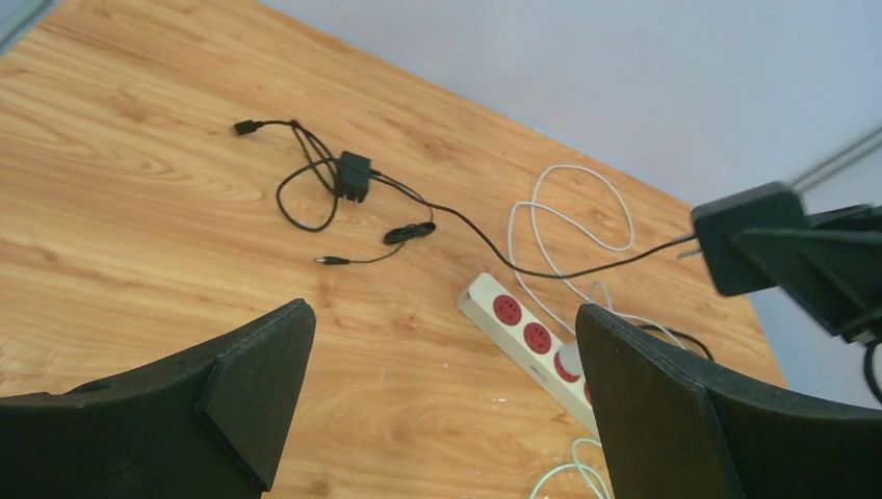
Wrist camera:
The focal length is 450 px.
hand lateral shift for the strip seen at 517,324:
right: 3 in
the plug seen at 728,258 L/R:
right
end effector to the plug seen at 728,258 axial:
4 in
